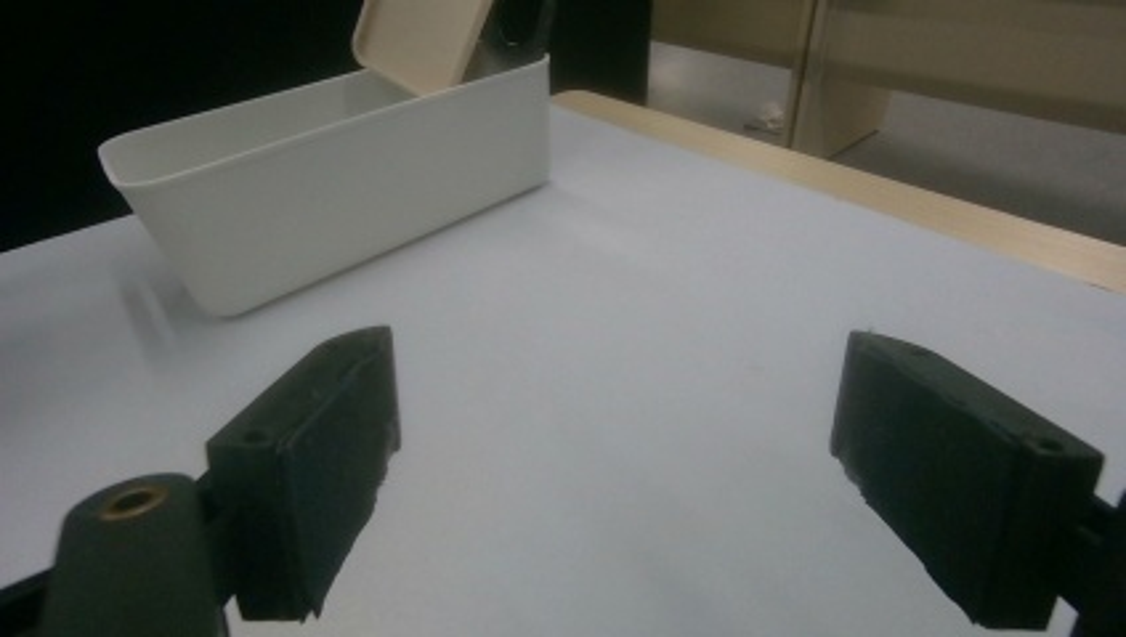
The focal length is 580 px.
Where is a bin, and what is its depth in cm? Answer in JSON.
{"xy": [330, 187], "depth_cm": 34.3}
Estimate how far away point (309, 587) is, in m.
0.07
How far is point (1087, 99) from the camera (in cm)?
127.2
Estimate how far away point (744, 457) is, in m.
0.25
